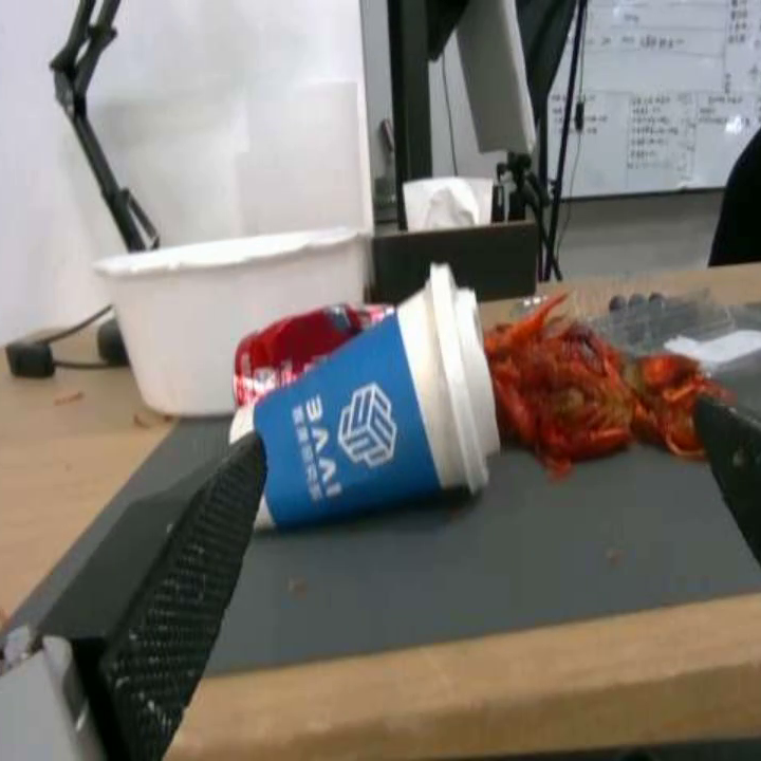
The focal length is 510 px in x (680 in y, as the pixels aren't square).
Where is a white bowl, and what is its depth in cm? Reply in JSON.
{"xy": [188, 302], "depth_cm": 34.7}
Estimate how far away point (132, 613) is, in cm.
7.1
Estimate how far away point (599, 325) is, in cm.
42.0
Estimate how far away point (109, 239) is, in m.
0.726
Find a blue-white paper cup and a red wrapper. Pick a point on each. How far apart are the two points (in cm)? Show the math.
Blue-white paper cup: at (389, 424), depth ≈ 22.3 cm
Red wrapper: at (280, 352), depth ≈ 31.3 cm
Difference in the image plane ≈ 7.9 cm
Depth difference = 31.3 − 22.3 = 9.0 cm
Straight-line distance = √(difference in the image plane² + depth difference²) = √(7.9² + 9.0²) = 12.0 cm
